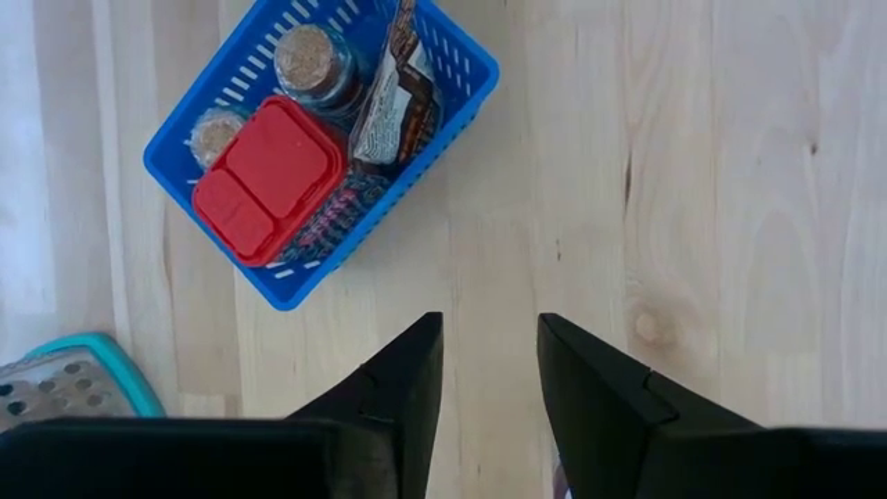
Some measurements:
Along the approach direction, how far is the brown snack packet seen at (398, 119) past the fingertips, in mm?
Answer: 121 mm
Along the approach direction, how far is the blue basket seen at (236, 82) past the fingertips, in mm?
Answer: 148 mm
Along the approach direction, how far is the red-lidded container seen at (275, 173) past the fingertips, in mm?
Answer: 87 mm
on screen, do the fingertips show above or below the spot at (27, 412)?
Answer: above
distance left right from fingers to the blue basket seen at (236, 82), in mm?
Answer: left: 119 mm
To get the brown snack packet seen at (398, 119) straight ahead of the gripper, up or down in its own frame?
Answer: up
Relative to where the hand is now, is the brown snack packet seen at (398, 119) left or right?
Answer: left
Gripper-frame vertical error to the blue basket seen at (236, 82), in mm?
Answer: up: 60 mm
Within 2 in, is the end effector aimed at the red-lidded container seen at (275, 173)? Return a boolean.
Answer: false
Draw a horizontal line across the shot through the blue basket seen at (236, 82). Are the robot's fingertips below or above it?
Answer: below
